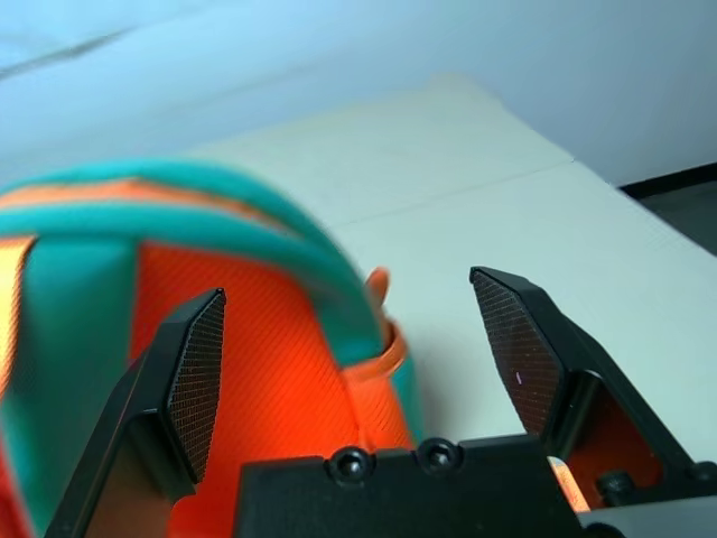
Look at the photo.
Estimate depth: the surface at 505,517.
(A) 1.6 centimeters
(B) 5.7 centimeters
(C) 3.0 centimeters
Answer:
B
From where the camera stands, is the surface at 686,480 or the surface at 578,469 closer?
(A) the surface at 686,480
(B) the surface at 578,469
Answer:
A
How far away from the viewer does the surface at 679,490 sit?
(A) 6.3 centimeters
(B) 3.6 centimeters
Answer:
A
Looking at this photo, what's the depth of the surface at 506,447?
(A) 3.5 centimeters
(B) 12.7 centimeters
(C) 6.6 centimeters
(D) 24.1 centimeters
Answer:
C
Is the surface at 595,388 out past 3.7 centimeters from the camera?
(A) Yes
(B) No
Answer:
A
From where this photo was taken, how far away is the surface at 280,471?
(A) 6.6 centimeters
(B) 4.3 centimeters
Answer:
A
Could you work out the distance between the surface at 595,388 and the surface at 505,517?
(A) 3.9 centimeters
(B) 1.9 centimeters
Answer:
A
Estimate, in the real 3D scene, the distance from the surface at 686,480 to the surface at 506,447.
(A) 1.3 centimeters
(B) 2.6 centimeters
Answer:
B
